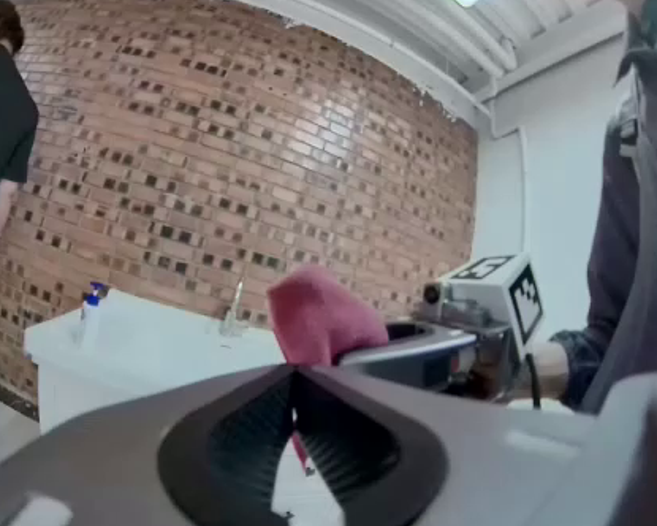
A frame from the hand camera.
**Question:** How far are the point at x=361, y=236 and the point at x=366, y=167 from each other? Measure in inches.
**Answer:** roughly 14.0 inches

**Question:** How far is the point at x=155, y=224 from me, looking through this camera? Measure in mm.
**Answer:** roughly 783 millimetres

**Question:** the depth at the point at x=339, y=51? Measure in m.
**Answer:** roughly 1.086 metres

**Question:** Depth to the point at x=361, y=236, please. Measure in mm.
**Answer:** roughly 1157 millimetres

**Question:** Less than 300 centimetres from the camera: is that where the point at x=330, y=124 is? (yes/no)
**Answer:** yes

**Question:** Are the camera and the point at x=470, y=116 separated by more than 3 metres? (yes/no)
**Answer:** no

